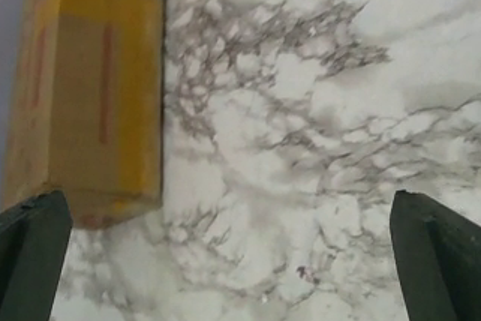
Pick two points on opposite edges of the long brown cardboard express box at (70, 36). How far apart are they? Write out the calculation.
Actual span ≈ 16.3 cm
Opposite edges: (21, 32), (160, 46)
Span in pixels = √((160 − 21)² + (46 − 32)²) = 140 px
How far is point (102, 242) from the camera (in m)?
0.697
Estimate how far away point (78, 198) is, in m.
0.575
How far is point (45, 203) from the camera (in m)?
0.135
